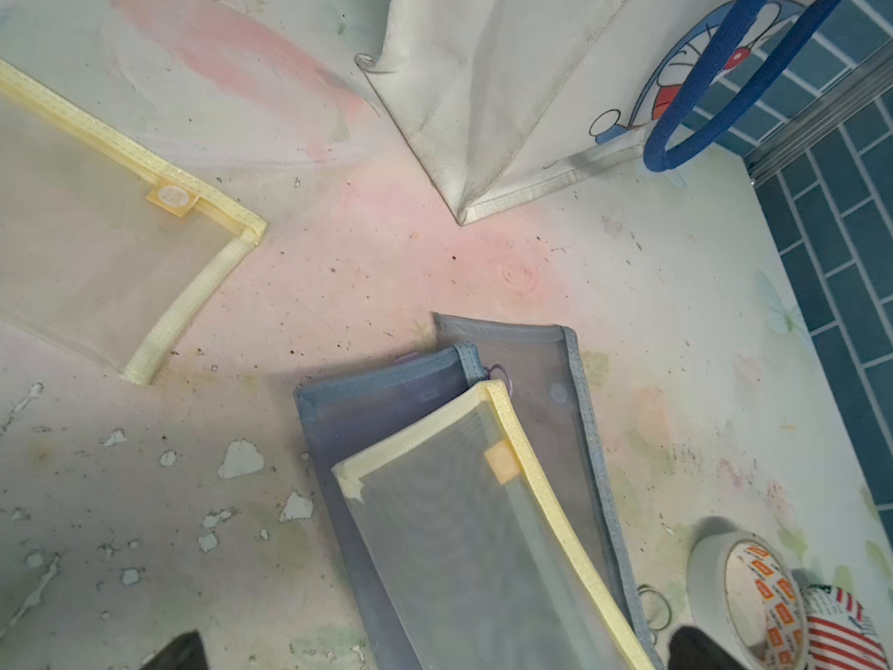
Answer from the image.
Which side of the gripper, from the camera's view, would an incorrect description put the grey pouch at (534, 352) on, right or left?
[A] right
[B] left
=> B
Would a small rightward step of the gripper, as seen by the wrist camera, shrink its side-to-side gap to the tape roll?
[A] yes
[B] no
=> A
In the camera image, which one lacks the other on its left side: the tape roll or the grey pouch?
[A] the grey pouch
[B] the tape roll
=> A
